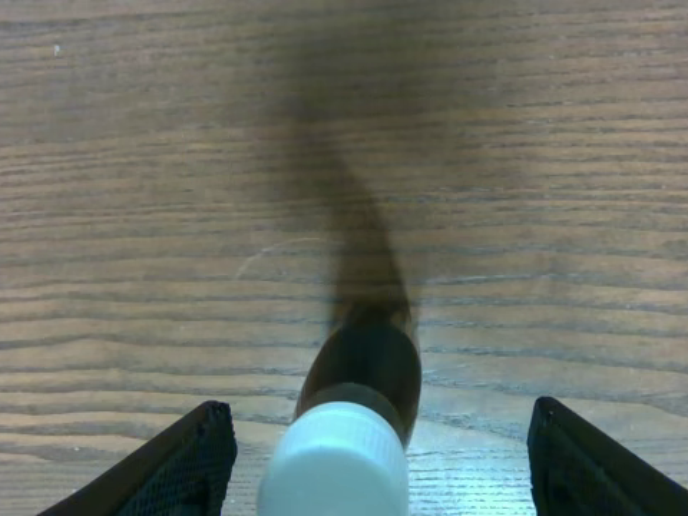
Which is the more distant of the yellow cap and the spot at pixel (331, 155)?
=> no yellow cap visible
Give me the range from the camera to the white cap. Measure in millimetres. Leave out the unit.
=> 85
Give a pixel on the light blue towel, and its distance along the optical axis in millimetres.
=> not in the image
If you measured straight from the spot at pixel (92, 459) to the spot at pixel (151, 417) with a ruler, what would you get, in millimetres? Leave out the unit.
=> 35
